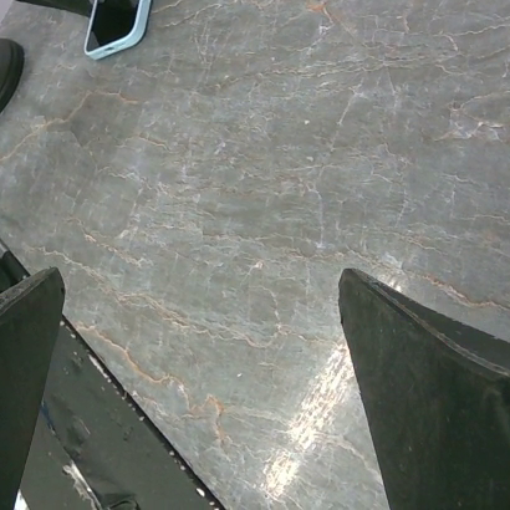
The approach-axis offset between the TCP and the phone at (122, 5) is 14.4 inches.
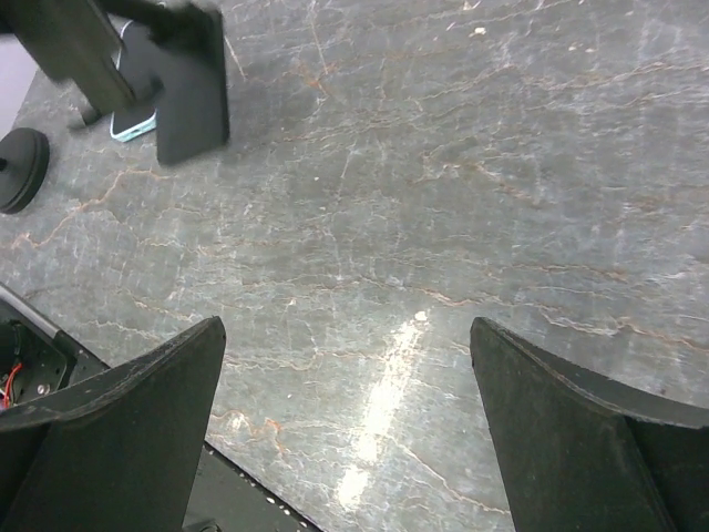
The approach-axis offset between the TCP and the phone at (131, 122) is 12.6 inches.
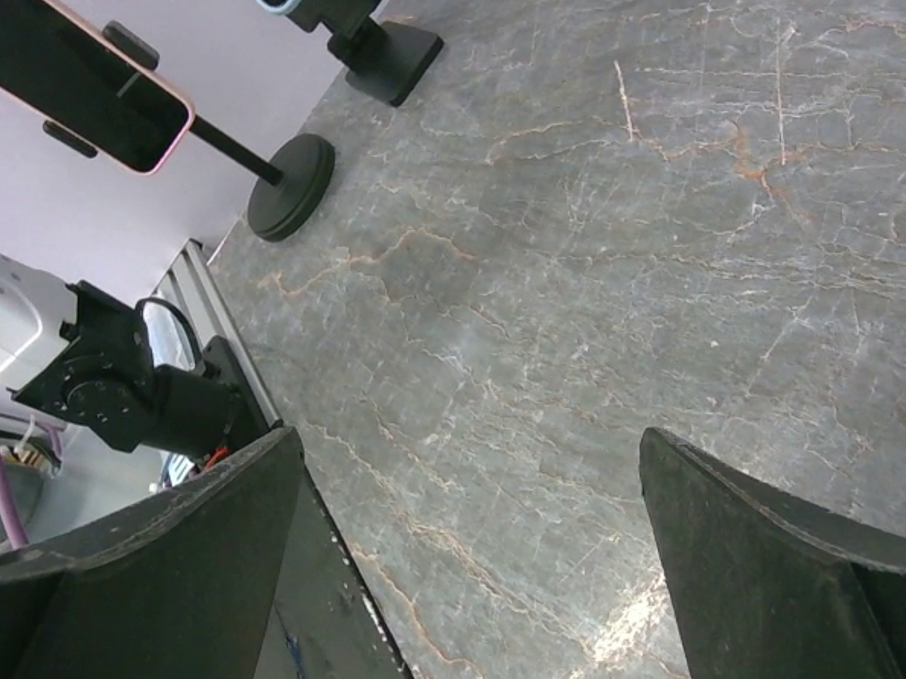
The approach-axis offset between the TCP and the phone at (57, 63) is 13.1 inches.
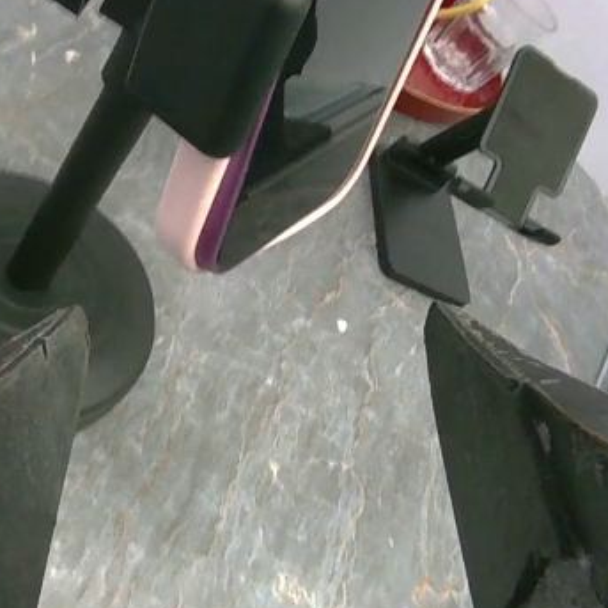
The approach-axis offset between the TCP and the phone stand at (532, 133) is 8.5 inches.
